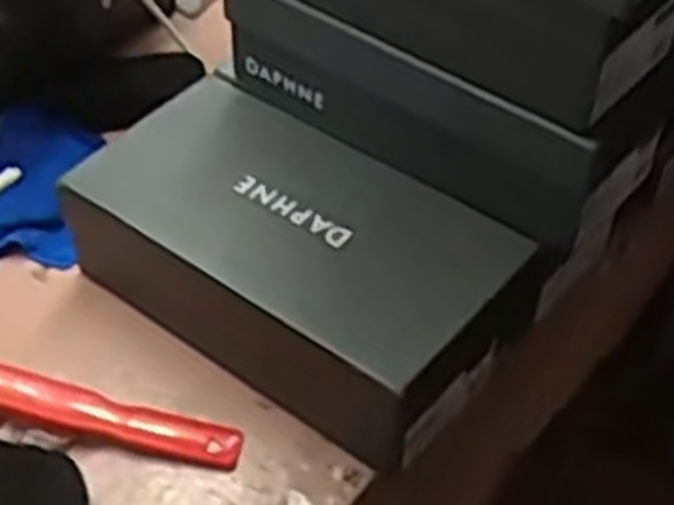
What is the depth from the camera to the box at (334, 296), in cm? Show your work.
Opposite edges: (119, 135), (476, 375)
True span across the view: about 29.9 cm
Span in the image = sqrt((476 - 119)^2 + (375 - 135)^2) = 430 px
Focal length: about 1160 px
Distance = focal length * true span / span in the image = 1160 * 29.9 / 430 = 80.7 cm
